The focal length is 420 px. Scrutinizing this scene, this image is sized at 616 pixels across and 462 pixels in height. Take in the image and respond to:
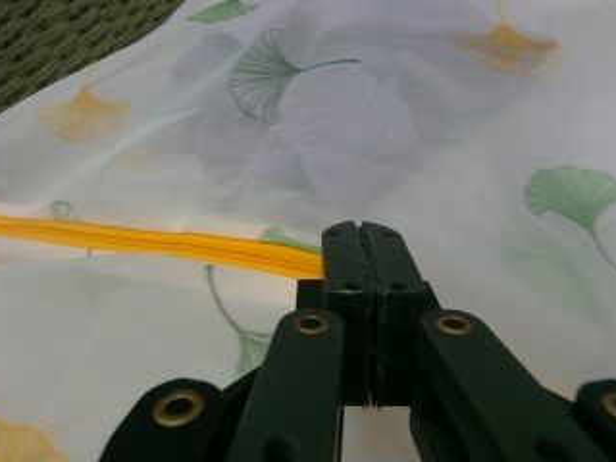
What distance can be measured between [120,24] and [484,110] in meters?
0.295

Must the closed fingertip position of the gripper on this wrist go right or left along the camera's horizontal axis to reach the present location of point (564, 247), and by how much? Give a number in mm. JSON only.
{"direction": "right", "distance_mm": 92}

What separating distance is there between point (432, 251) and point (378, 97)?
0.381 feet

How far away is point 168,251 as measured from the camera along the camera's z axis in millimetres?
219

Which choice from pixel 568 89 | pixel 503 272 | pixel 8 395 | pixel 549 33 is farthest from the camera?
pixel 549 33

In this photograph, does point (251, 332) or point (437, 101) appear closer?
point (251, 332)

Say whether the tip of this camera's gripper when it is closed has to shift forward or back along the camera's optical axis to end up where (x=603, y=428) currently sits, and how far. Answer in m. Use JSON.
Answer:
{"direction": "back", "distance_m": 0.063}

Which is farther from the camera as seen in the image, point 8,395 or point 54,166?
point 54,166

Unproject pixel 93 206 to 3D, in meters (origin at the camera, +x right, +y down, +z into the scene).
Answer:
(-0.120, -0.014, 0.238)

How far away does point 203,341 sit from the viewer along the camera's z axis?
18.5 cm

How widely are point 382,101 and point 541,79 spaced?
90mm

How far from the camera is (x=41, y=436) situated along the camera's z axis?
17.5 cm

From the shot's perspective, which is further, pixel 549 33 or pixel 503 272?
pixel 549 33

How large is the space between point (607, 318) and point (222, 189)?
0.182m

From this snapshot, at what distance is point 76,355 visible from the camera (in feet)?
0.636

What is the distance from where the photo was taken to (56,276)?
21.9cm

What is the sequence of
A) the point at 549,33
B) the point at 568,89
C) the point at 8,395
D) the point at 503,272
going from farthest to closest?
1. the point at 549,33
2. the point at 568,89
3. the point at 8,395
4. the point at 503,272

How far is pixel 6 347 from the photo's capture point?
205mm

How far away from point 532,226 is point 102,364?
197mm

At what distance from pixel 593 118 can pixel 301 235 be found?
0.521ft

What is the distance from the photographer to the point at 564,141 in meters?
0.200

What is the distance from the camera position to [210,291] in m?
0.201

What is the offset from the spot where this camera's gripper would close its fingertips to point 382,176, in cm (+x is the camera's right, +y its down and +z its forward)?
(2.6, -3.5, 10.5)

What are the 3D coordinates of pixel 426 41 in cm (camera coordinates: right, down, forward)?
(7.8, -12.4, 27.0)

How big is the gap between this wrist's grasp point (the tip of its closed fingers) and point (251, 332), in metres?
0.087

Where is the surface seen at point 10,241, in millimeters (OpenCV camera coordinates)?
(-165, 6, 236)

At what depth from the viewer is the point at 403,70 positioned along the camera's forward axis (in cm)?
26.2
